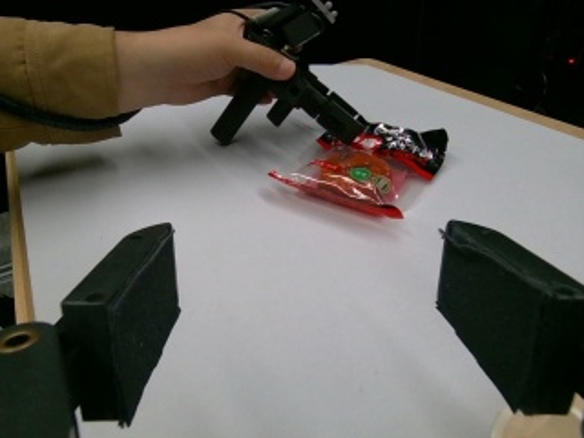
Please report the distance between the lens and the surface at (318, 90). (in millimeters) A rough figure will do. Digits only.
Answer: 362
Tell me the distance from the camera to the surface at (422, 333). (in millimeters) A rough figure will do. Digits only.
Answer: 229
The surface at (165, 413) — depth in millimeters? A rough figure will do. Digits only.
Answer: 192
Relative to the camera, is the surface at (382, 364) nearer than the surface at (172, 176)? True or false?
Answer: true
